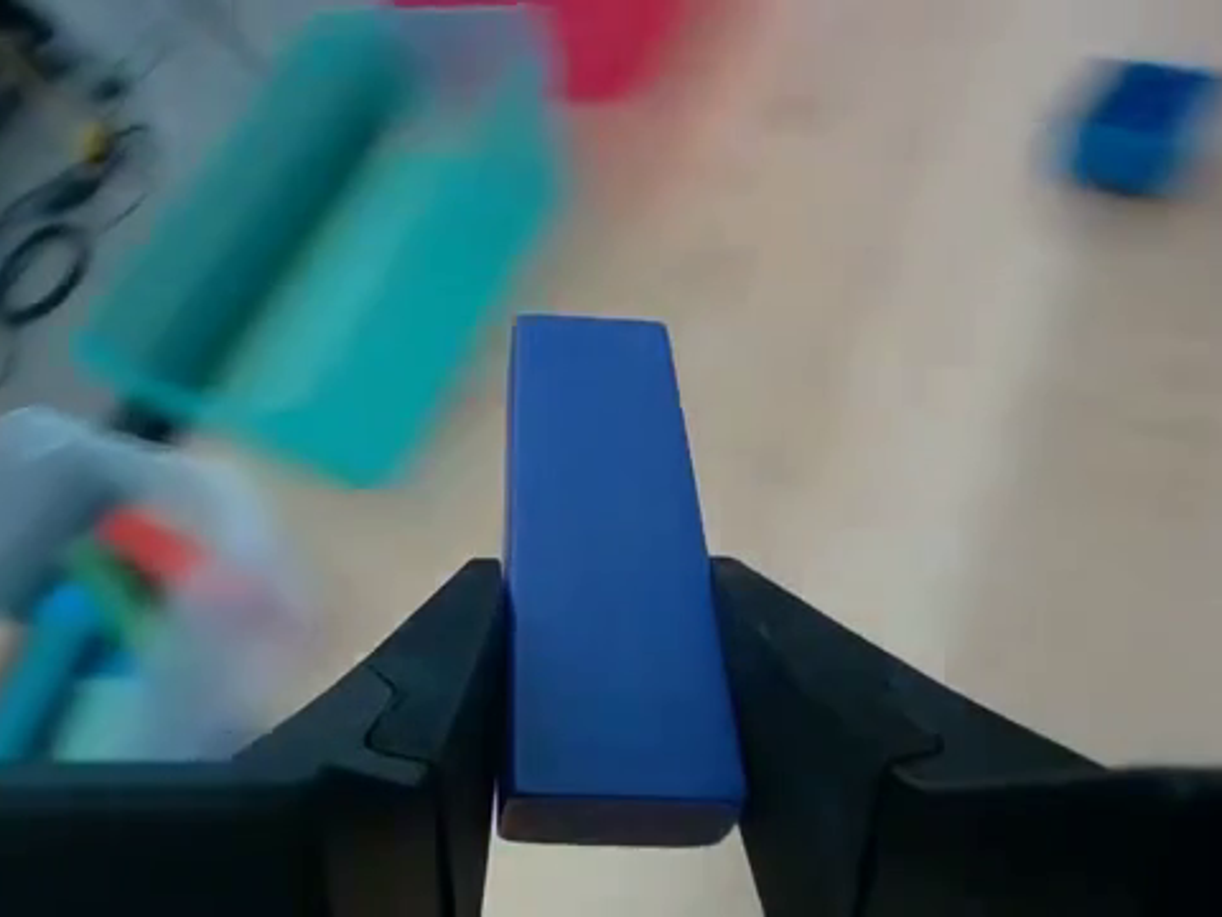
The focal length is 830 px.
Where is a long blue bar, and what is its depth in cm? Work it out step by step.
Pixel: (594, 513)
Opposite edges: (505, 580), (711, 582)
Span in pixels = √((711 − 505)² + (582 − 580)²) = 206 px
Physical span ≈ 2.4 cm
Depth = focal length × physical span / span in pixels = 830 × 2.4 / 206 = 9.7 cm
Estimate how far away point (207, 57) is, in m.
2.22
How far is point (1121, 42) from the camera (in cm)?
28.4
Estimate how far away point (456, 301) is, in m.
0.30
